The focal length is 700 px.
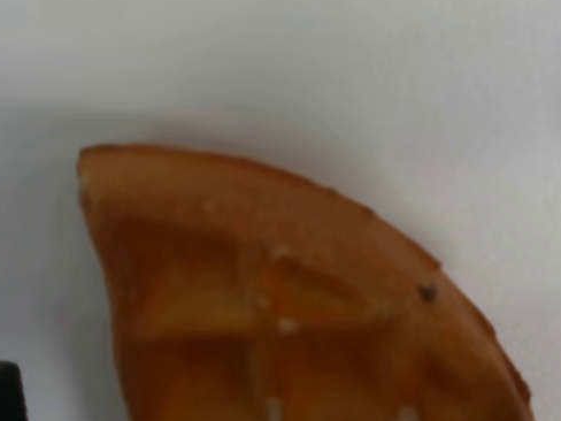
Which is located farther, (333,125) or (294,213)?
(333,125)

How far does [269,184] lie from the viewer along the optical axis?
11.1 centimetres

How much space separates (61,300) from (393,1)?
8.4cm

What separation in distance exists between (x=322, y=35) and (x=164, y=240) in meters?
0.05

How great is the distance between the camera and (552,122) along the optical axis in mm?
131

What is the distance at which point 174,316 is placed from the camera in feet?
0.36

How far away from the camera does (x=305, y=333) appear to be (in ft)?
0.36

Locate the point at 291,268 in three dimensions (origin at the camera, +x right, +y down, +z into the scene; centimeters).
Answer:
(0.2, 0.9, 10.6)

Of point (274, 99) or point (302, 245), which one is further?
point (274, 99)

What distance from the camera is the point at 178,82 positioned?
0.13 metres

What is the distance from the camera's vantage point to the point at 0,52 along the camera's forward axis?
0.410 feet

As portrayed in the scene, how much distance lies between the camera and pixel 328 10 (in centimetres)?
12.5

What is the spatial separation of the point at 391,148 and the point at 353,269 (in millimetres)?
34

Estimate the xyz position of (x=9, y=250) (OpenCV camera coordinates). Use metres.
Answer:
(-0.051, 0.008, 0.134)

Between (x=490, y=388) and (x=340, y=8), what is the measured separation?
70 millimetres

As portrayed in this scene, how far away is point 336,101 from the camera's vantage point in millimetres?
129

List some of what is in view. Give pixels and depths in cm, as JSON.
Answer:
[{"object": "bakery", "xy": [296, 347], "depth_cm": 11.1}]
